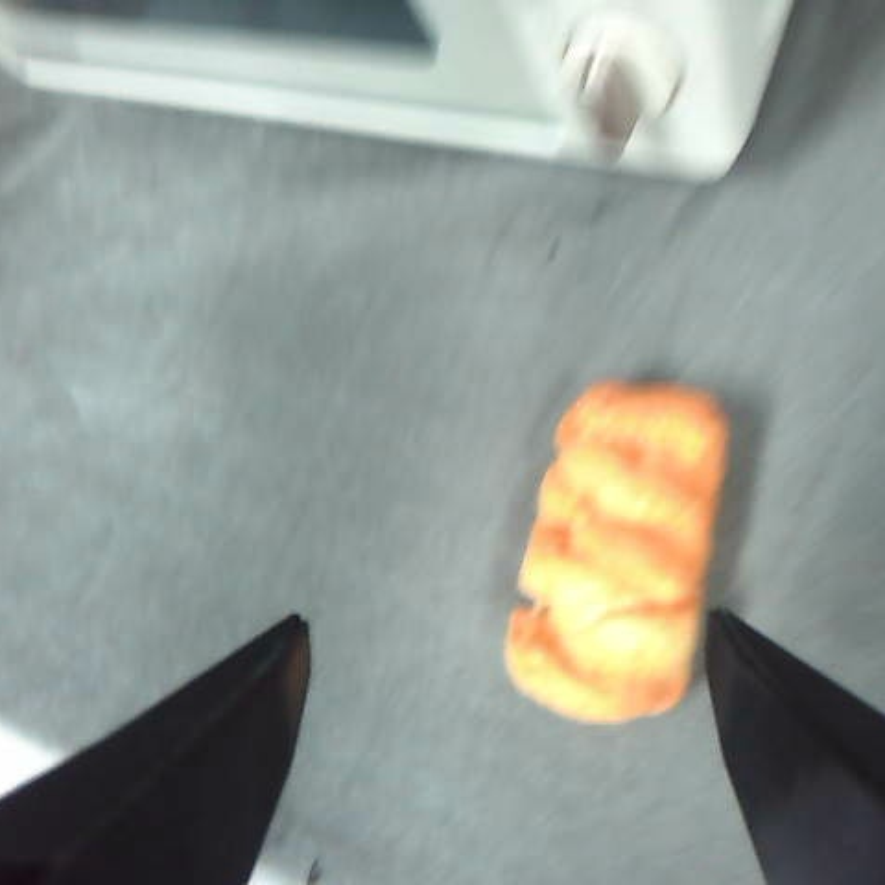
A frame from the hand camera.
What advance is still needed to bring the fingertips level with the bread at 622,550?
4.5 in.
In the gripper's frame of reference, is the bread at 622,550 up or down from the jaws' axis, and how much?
Down: 1.9 in.
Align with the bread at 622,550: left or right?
Right.
